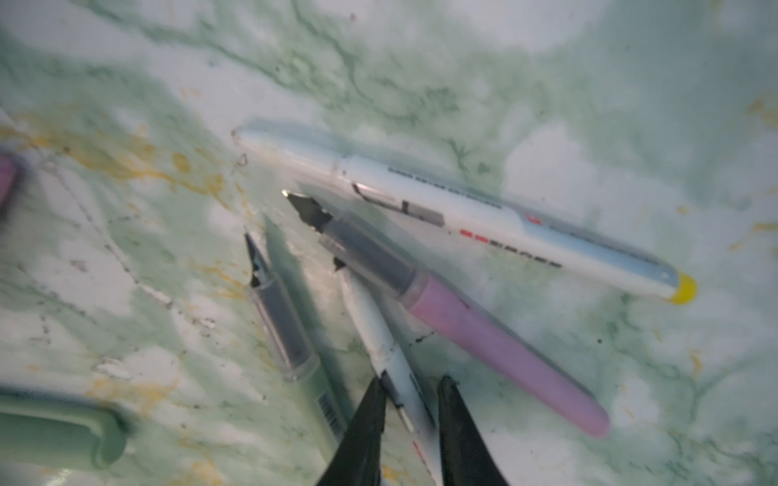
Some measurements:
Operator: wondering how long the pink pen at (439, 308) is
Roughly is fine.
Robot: 5 inches
